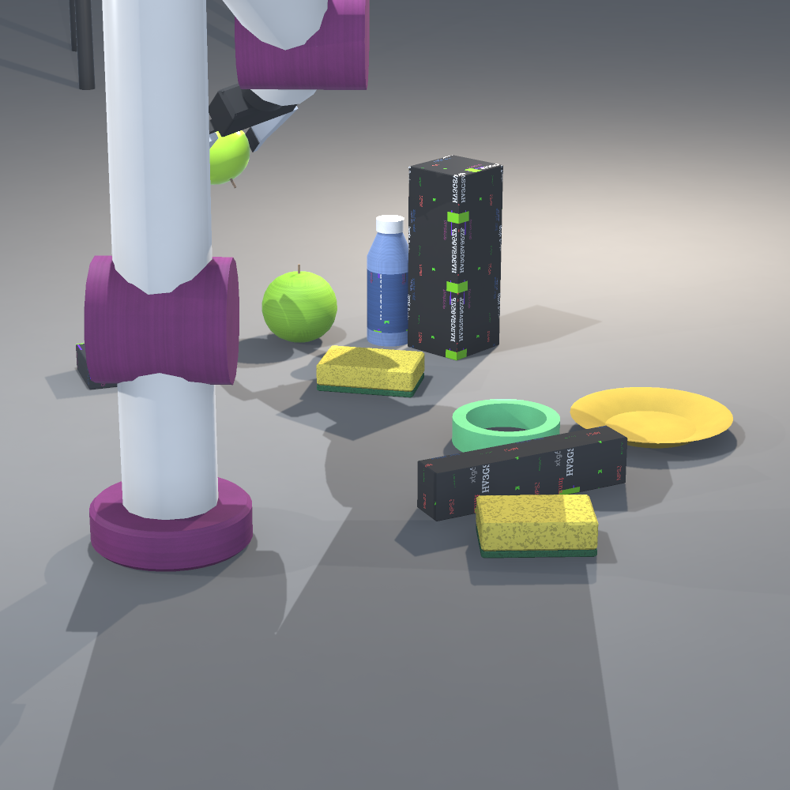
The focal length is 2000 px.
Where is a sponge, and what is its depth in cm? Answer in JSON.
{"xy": [536, 526], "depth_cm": 162.8}
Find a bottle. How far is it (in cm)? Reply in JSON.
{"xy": [388, 284], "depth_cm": 212.8}
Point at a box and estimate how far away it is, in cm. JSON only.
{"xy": [454, 256], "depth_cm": 207.2}
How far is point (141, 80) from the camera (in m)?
1.508
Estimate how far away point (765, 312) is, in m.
2.271
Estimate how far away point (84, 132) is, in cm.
314.9
